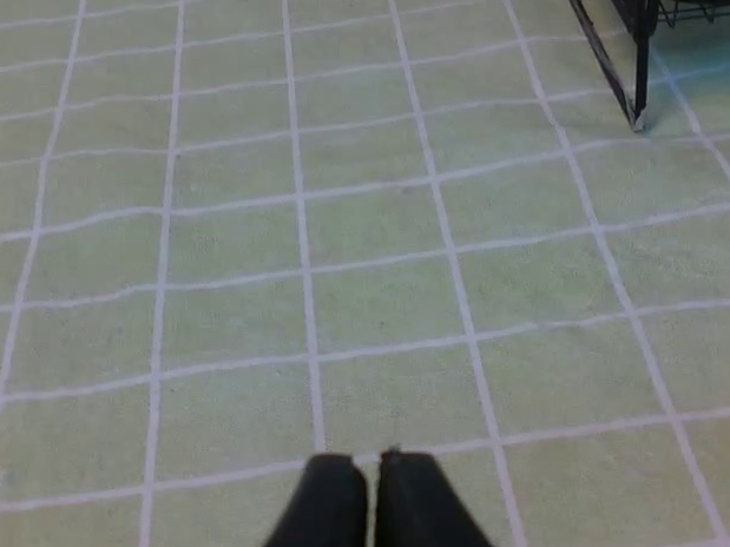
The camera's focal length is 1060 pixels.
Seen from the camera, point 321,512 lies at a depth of 3.9 in.
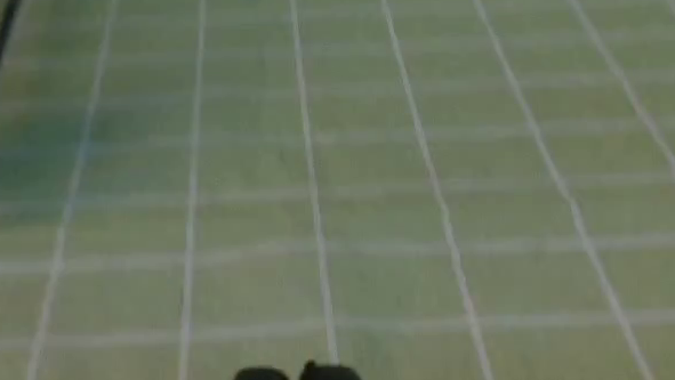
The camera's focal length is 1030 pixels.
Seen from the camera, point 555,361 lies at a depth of 13.1 in.
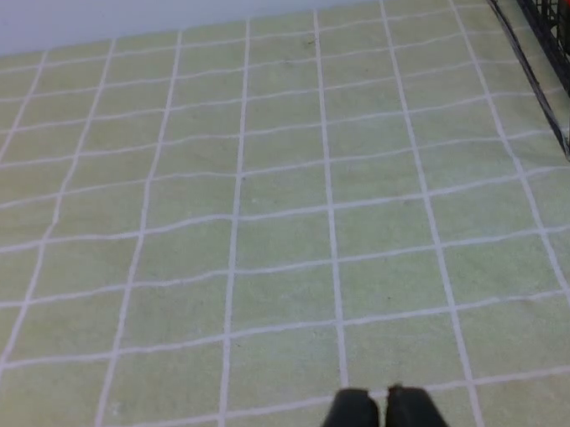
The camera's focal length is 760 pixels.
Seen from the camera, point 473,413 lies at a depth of 10.7 in.
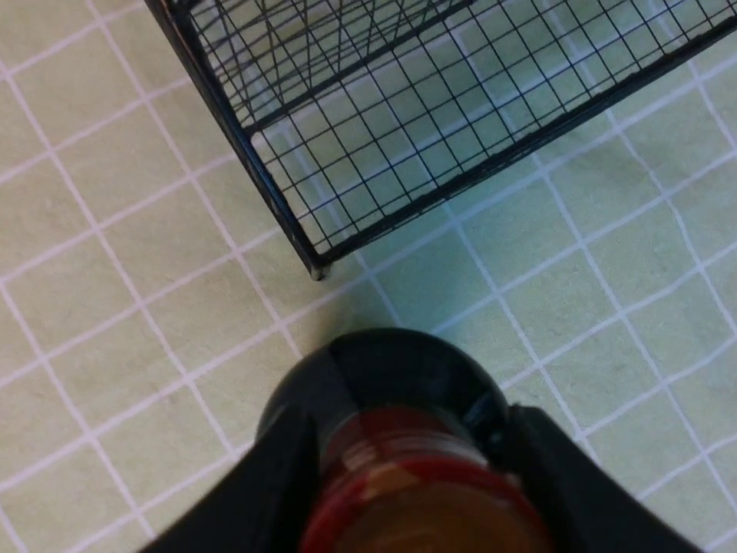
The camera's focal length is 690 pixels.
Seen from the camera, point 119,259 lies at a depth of 12.7 in.
